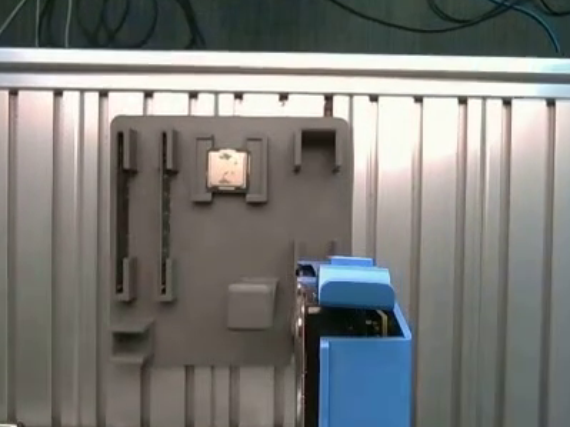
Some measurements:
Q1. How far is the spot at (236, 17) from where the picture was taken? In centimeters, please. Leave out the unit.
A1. 134.1

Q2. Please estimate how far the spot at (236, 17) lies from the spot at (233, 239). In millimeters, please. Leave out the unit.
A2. 981

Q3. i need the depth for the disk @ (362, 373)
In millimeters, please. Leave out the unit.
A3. 116

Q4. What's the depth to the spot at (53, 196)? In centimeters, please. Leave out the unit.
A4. 50.0

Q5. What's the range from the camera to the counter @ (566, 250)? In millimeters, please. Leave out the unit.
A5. 488

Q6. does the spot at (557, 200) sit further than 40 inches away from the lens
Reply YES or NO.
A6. NO.

